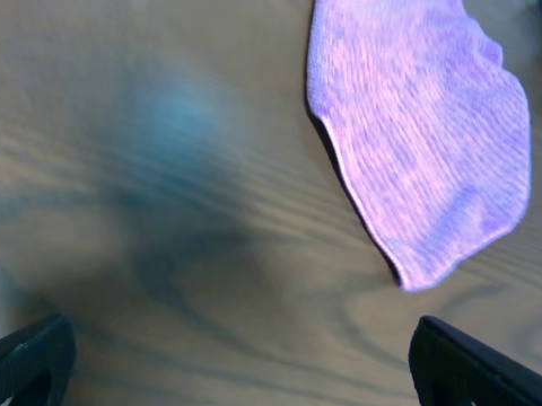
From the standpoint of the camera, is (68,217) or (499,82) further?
(499,82)

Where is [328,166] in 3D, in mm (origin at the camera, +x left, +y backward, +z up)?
(-39, -259, 25)

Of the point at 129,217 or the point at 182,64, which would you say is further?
the point at 182,64

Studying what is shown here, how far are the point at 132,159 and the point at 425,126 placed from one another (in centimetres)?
24.8

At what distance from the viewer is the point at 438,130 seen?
33.0 centimetres

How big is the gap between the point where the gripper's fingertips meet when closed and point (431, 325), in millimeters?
48

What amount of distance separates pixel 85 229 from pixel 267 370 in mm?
117

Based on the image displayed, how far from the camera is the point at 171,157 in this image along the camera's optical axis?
0.20m

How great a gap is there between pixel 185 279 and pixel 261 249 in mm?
48

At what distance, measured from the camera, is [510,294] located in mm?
322

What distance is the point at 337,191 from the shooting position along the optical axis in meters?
0.26

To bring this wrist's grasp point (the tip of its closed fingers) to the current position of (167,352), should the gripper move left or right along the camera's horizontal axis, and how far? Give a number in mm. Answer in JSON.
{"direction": "left", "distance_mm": 40}

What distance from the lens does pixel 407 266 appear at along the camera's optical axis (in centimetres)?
25.5

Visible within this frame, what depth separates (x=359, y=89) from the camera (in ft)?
0.97

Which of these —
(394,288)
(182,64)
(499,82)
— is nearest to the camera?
(182,64)

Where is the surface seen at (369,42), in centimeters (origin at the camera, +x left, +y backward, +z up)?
(-8.3, -31.9, 13.7)

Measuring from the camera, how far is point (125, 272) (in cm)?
17.1

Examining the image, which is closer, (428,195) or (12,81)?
(12,81)

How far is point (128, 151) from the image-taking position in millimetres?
189

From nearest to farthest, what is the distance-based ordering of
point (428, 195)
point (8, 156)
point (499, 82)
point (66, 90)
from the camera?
1. point (8, 156)
2. point (66, 90)
3. point (428, 195)
4. point (499, 82)

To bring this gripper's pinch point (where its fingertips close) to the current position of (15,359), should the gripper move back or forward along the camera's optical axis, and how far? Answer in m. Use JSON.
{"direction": "back", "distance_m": 0.027}

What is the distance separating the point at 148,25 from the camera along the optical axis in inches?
8.58

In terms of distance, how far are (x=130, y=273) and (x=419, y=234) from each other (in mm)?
204

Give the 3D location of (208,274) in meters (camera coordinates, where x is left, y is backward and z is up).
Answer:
(0.033, -0.192, -0.038)

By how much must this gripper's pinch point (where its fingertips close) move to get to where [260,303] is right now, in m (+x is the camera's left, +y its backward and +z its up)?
(-0.003, -0.107, -0.022)

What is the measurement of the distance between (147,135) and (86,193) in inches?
1.83

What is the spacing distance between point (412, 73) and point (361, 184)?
141 millimetres
